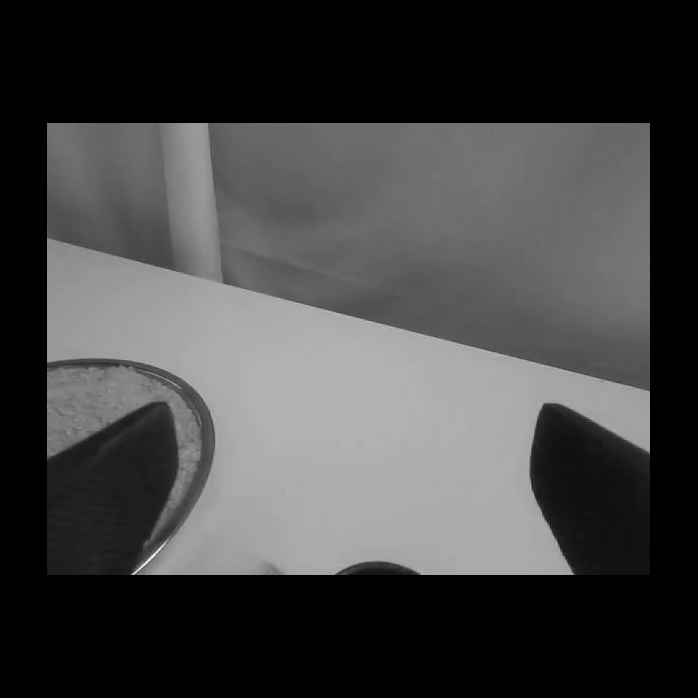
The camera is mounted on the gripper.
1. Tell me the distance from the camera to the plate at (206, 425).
From where the picture was taken, the plate at (206, 425) is about 34.3 cm away.
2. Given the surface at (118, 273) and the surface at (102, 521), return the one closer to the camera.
Of the surface at (118, 273) and the surface at (102, 521), the lower depth value goes to the surface at (102, 521).
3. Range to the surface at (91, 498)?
The surface at (91, 498) lies at roughly 7.6 cm from the camera.
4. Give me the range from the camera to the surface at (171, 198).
Measured from the camera, the surface at (171, 198) is 62.0 cm away.
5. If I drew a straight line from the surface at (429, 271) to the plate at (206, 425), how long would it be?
The distance of the surface at (429, 271) from the plate at (206, 425) is about 35.9 cm.
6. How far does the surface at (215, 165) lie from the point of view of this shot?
The surface at (215, 165) has a depth from the camera of 65.4 cm.
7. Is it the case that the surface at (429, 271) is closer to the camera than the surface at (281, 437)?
no
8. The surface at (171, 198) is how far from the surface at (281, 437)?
The distance of the surface at (281, 437) from the surface at (171, 198) is about 40.3 cm.
